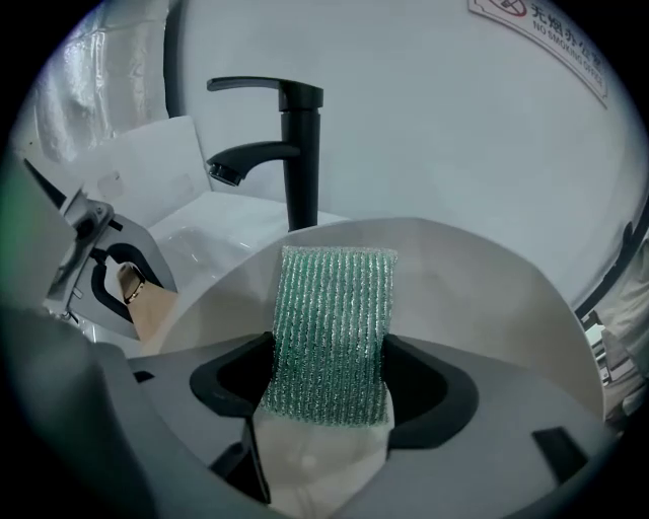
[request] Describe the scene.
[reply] A gripper with black fingers holds a green, ribbed scrubber over a white basin. A black faucet stands behind the basin, and a no-smoking sign is on the white wall. Another gripper is visible on the left.
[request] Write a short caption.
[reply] A gripper holds a sparkly green scrubber over a white sink with a black faucet.
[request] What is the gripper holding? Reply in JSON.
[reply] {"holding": "green scrubber"}
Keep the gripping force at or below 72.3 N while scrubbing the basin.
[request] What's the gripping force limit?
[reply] 72.3 N
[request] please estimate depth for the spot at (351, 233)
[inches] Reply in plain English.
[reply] I'd estimate 4.9 inches.
